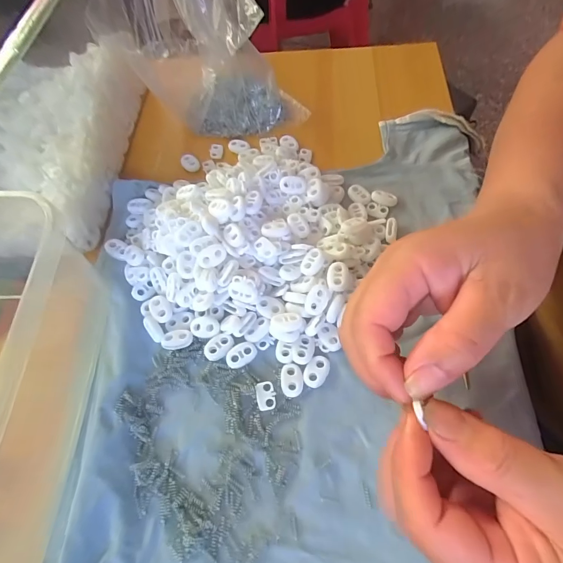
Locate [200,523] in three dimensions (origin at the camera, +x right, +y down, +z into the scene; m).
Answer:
(-0.047, 0.141, 0.200)

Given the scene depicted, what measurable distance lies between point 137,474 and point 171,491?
0.079ft

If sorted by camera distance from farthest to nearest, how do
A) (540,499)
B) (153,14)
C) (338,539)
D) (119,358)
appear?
1. (153,14)
2. (119,358)
3. (338,539)
4. (540,499)

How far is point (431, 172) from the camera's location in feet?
1.014

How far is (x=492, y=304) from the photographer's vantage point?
14.5 cm

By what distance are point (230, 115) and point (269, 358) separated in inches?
10.01

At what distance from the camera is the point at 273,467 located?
209mm

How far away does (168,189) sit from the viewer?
0.975ft

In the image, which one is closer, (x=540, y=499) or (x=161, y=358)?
(x=540, y=499)

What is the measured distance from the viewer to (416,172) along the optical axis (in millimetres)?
312

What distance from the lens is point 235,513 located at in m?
0.203

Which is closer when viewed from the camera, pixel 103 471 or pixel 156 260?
pixel 103 471

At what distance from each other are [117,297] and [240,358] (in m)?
0.111

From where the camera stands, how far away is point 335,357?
23.9 cm

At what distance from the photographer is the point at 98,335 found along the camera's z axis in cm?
26.6

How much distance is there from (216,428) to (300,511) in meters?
0.070

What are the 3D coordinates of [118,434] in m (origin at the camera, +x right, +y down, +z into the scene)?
(-0.106, 0.099, 0.223)

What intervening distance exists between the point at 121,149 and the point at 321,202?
0.691ft

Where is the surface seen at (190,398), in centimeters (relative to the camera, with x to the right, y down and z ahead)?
(-6.2, 8.0, 23.6)

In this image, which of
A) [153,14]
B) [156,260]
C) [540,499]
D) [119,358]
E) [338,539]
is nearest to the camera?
[540,499]

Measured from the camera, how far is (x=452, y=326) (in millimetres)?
144

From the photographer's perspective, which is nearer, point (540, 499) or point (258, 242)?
point (540, 499)

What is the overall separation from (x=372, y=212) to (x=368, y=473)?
0.198m
